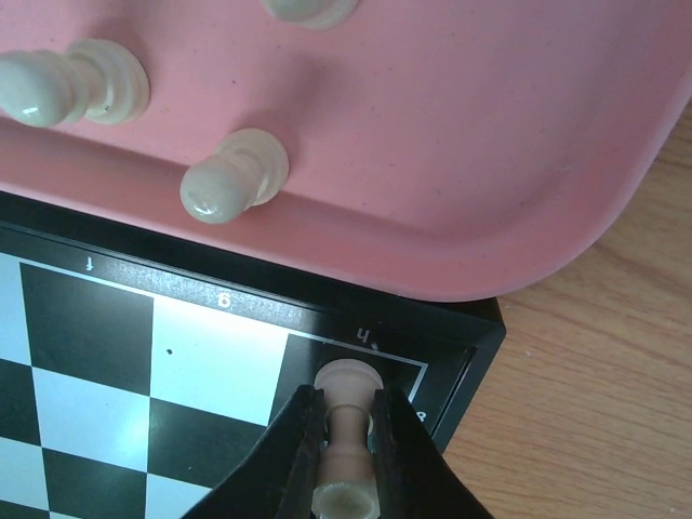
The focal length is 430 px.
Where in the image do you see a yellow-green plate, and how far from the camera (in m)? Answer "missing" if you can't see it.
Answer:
missing
The cream pawn at column 229, row 182 to the spot at pixel column 255, row 121, how far (m)? Digits only. Answer "missing" if you can't see it.
Answer:
0.025
